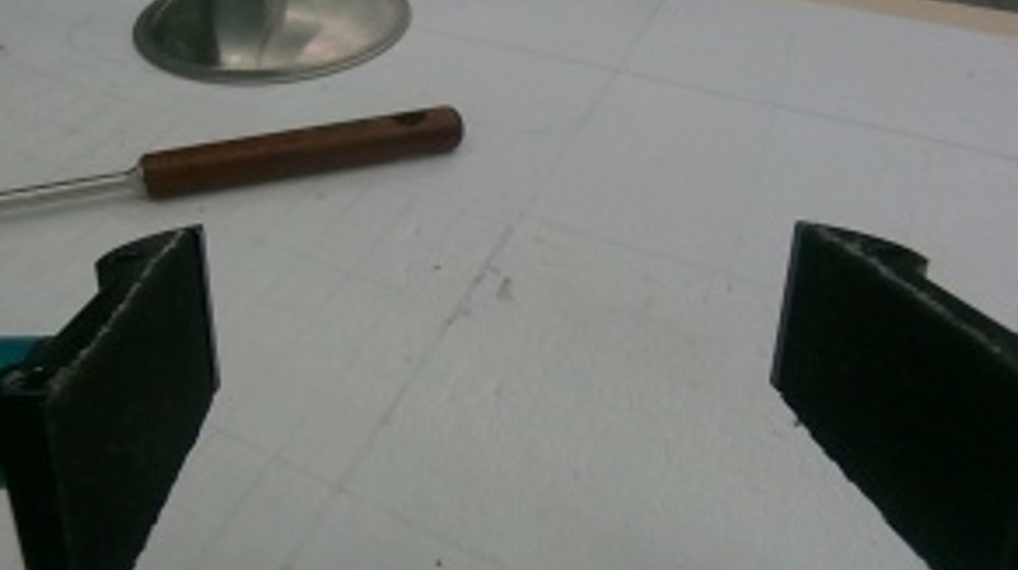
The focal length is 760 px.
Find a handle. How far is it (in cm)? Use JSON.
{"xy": [358, 145], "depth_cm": 29.7}
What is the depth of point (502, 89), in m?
0.353
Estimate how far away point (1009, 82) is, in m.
0.352
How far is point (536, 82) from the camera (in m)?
0.358
